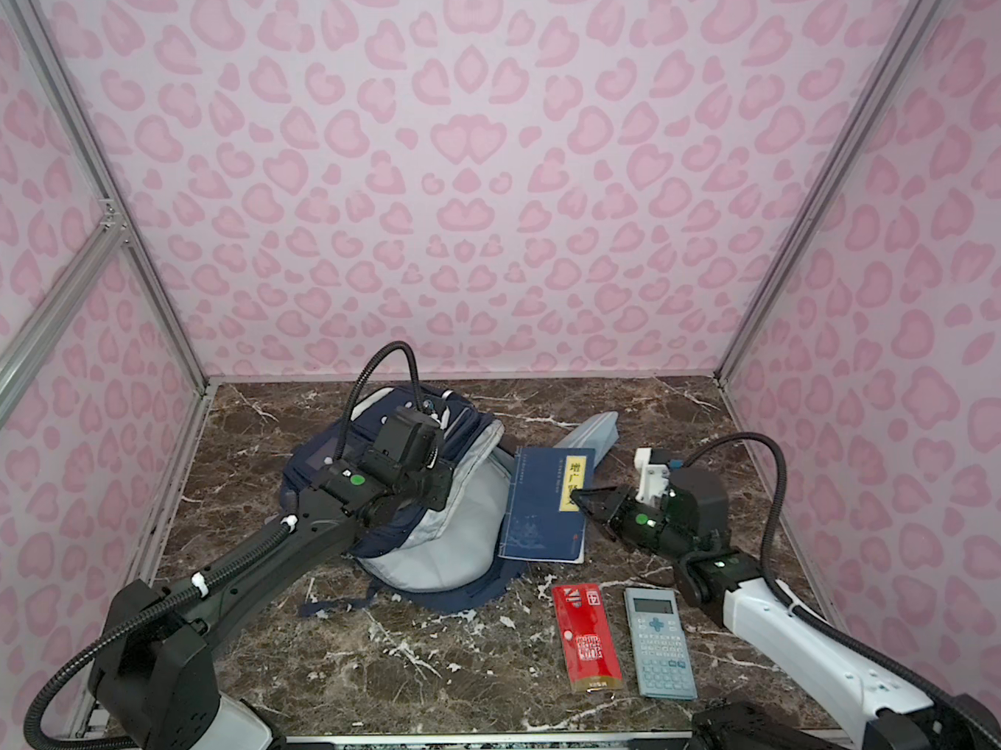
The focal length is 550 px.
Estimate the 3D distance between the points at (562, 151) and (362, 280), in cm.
42.6
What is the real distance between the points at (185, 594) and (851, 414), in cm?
102.4
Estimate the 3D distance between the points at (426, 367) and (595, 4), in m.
0.71
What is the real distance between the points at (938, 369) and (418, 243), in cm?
81.5
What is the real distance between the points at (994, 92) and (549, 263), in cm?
61.1
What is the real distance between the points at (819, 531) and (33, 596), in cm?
127.7
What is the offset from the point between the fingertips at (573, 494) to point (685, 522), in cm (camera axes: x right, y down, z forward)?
9.0, 1.1, -17.6
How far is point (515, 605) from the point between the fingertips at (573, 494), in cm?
21.4
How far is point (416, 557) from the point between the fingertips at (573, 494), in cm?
28.4
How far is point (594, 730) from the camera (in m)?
0.79
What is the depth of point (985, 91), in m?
0.69
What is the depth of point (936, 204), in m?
0.75
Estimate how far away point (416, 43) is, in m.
0.80
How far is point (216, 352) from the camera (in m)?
1.21
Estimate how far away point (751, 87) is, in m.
0.83
